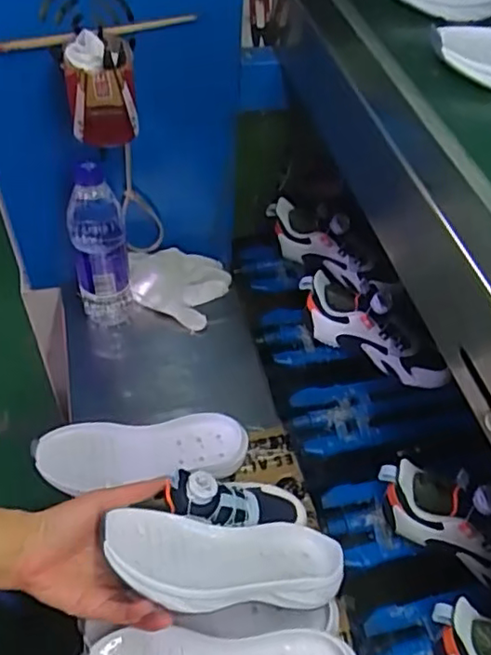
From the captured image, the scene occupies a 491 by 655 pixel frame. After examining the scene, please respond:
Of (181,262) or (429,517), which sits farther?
(181,262)

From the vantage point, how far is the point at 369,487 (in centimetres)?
70.4

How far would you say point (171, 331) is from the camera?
2.650 ft

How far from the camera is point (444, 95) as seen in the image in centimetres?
53.8

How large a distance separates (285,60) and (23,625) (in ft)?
3.526

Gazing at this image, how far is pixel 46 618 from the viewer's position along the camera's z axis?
1175 millimetres

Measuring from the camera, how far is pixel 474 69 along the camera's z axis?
0.517 meters

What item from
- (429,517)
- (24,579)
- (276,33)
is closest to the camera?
(24,579)

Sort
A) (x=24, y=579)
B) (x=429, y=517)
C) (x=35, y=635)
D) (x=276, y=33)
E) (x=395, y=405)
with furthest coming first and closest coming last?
(x=35, y=635)
(x=395, y=405)
(x=276, y=33)
(x=429, y=517)
(x=24, y=579)

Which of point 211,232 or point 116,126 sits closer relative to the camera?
point 116,126

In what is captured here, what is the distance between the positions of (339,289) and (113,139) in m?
0.342

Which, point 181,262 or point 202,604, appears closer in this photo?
point 202,604

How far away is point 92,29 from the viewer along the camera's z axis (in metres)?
0.611

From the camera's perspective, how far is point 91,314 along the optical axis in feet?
2.648

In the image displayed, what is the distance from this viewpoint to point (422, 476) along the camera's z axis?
0.637 m

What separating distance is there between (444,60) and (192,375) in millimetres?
459

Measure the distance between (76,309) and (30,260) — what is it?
87 millimetres

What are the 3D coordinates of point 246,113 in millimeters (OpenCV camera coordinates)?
(2, -241, 695)

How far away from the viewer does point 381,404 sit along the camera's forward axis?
79.2cm

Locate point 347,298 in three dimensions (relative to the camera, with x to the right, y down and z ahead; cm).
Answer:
(13.5, -3.9, 80.1)

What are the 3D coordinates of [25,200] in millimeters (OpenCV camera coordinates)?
(-271, -157, 781)

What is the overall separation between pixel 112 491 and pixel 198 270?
1.206 ft

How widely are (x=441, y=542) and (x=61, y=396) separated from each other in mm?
618
